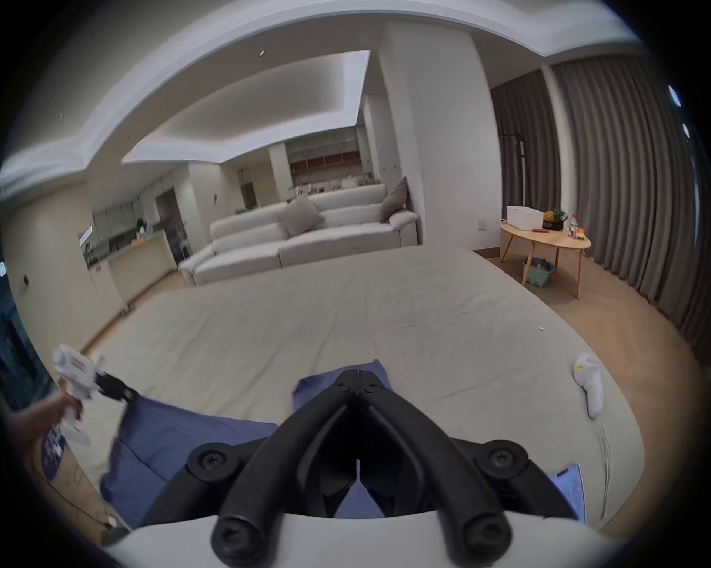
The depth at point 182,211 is 3.79 m.
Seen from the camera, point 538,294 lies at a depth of 1.17 m.
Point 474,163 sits 1.41 m from the camera.
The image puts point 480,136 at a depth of 1.29 m.
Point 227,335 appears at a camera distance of 0.54 m.
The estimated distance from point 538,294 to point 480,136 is 1.37 m.
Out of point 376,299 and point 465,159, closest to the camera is point 376,299.
